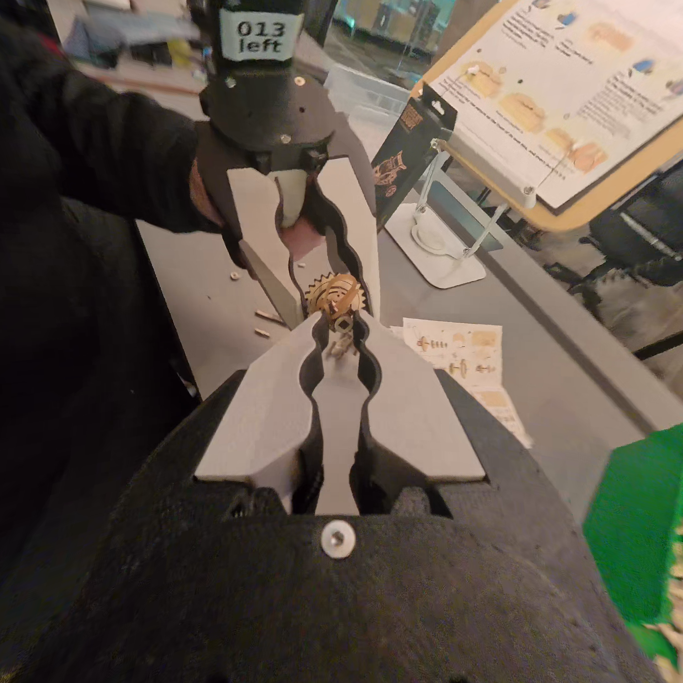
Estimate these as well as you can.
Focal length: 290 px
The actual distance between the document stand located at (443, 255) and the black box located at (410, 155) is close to 19.4 centimetres.
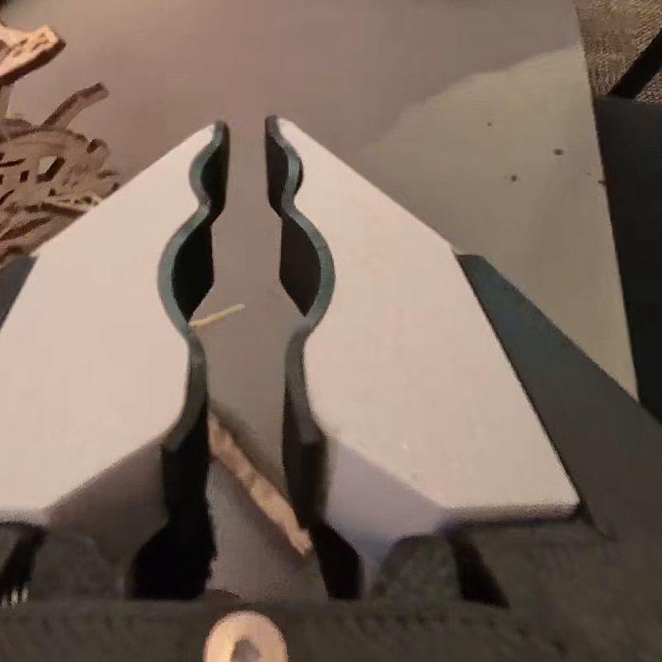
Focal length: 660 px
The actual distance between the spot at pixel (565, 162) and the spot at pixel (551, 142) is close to 0.9 centimetres.
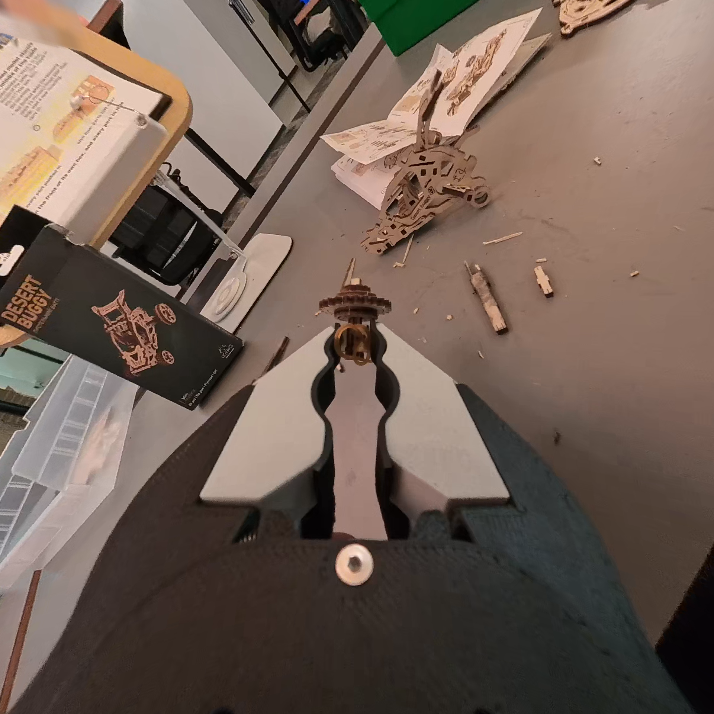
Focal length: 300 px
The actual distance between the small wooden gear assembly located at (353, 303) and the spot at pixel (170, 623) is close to 10.9 centimetres.
